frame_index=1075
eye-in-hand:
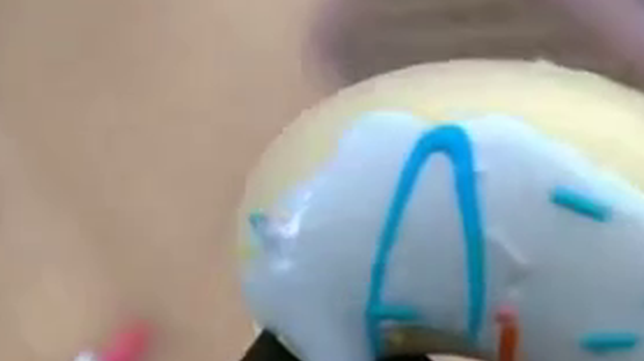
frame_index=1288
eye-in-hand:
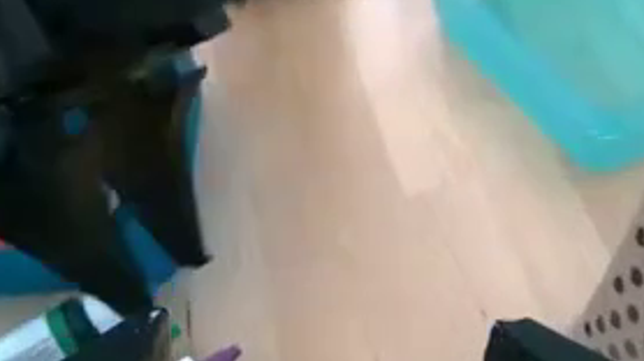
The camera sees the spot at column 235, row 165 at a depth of 503 mm.
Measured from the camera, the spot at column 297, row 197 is 479 mm away.
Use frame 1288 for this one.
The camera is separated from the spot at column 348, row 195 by 473 mm.
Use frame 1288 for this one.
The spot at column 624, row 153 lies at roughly 437 mm from the camera.
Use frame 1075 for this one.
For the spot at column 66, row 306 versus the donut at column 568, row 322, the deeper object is the spot at column 66, row 306.
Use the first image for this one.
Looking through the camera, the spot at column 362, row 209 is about 84 mm away.
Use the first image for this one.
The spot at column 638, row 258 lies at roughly 81 mm from the camera.
